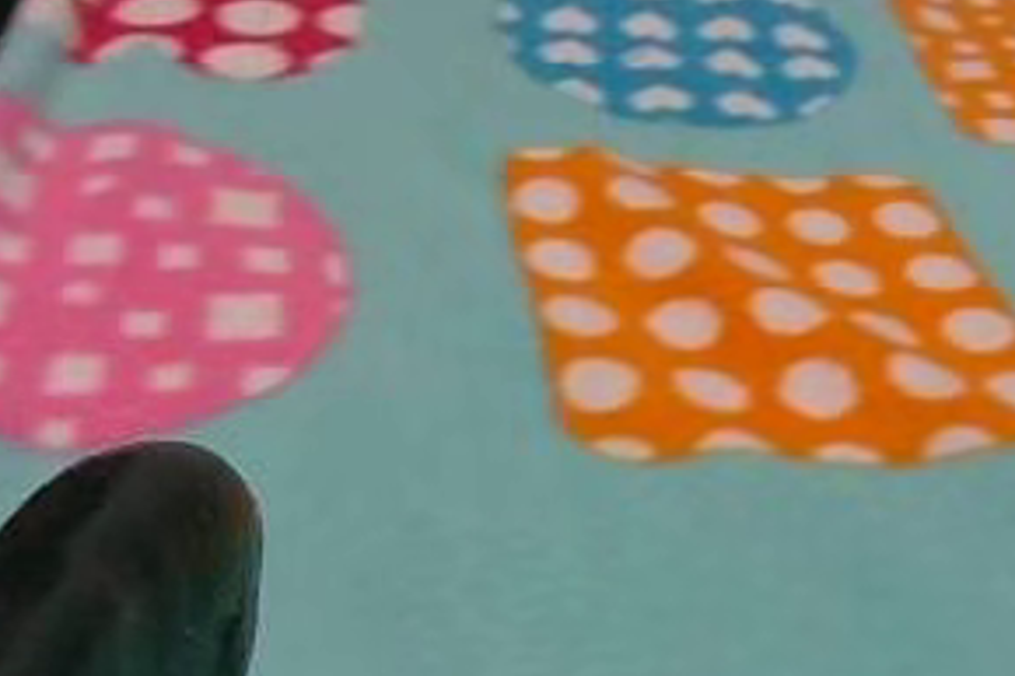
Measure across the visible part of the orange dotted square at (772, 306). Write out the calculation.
True size ≈ 13.7 cm
Endpoints: (534, 303), (1014, 311)
Apparent size = √((1014 - 534)² + (311 - 303)²) = 480 px
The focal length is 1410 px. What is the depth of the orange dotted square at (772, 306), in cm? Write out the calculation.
Distance from the camera = focal length · true size / apparent size = 1410 · 13.7 / 480 = 40.2 cm
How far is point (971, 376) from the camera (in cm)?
37.3
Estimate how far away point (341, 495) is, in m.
0.307
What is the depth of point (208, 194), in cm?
39.1
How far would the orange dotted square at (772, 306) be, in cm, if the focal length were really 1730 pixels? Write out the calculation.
Distance from the camera = focal length · true size / apparent size = 1730 · 13.7 / 480 = 49.4 cm
